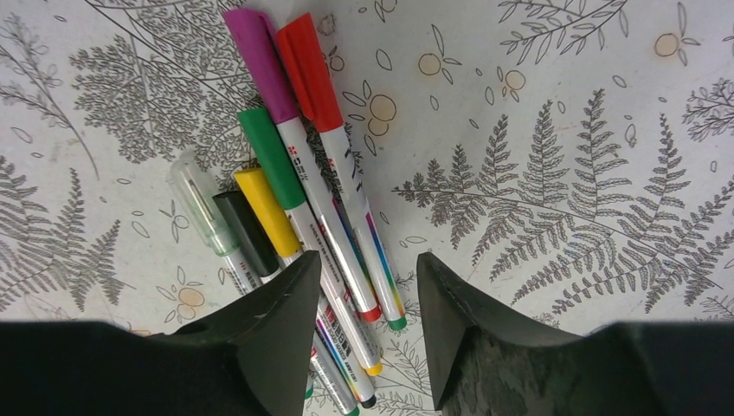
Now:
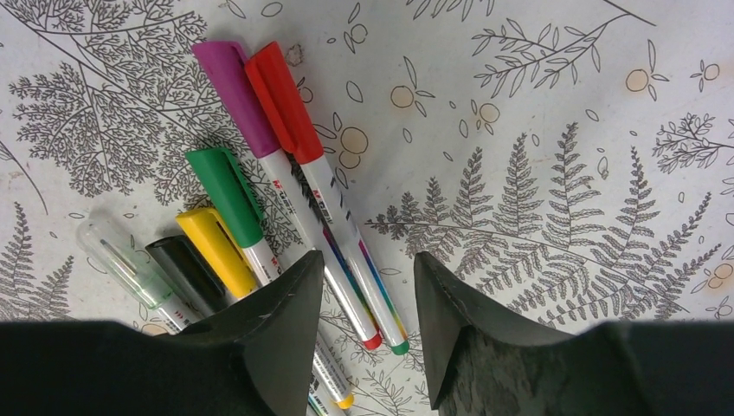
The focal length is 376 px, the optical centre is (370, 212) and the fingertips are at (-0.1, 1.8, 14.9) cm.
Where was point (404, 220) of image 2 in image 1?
[430, 188]
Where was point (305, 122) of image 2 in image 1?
[328, 91]
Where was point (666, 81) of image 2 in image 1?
[698, 45]
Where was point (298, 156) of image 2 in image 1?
[318, 124]
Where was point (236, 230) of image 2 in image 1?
[279, 192]
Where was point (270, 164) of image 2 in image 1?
[287, 131]
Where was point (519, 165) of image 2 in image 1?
[545, 132]
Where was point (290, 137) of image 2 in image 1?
[311, 105]
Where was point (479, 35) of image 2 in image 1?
[506, 2]
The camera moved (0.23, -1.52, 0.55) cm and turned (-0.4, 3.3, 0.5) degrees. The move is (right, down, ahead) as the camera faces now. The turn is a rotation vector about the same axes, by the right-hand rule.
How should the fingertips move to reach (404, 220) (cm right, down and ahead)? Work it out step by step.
Same point in image 1: (430, 188)
Lens distortion: small
Without the rotation = (430, 188) rotated by (0.4, -3.3, -0.5) degrees = (408, 185)
Shift in y = 185 - 220 = -35 px
Pixels from centre = 185 - 212 = -27 px
Depth = (focal length * move down - pixels from centre * move ahead) / shift = (376 * (-1.52) - (-27) * 0.55) / (-35) = (-571.52 - (-14.85)) / (-35) = -556.67 / (-35) = 15.9 cm
Right of the camera = (x - centre x) * depth / focal length = (404 - 370) * 15.9 / 376 = 1.4 cm
Down from the camera = (y - centre y) * depth / focal length = (220 - 212) * 15.9 / 376 = 0.3 cm
From the fingertips = (right, down, depth) - fingertips = (1.4, 0.3, 15.9) - (-0.1, 1.8, 14.9) = (1.5, -1.5, 1.0) cm
Between the fingers? no
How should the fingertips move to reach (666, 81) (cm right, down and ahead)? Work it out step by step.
Same point in image 1: (698, 45)
Lens distortion: small
Without the rotation = (698, 45) rotated by (0.4, -3.3, -0.5) degrees = (661, 47)
Shift in y = 47 - 81 = -34 px
Pixels from centre = 47 - 212 = -165 px
Depth = (focal length * move down - pixels from centre * move ahead) / shift = (376 * (-1.52) - (-165) * 0.55) / (-34) = (-571.52 - (-90.75)) / (-34) = -480.77 / (-34) = 14.1 cm
Right of the camera ≈ 11.3 cm
Down from the camera ≈ -5.0 cm
From the fingertips = (right, down, depth) - fingertips = (11.3, -5.0, 14.1) - (-0.1, 1.8, 14.9) = (11.4, -6.8, -0.8) cm
Between the fingers? no
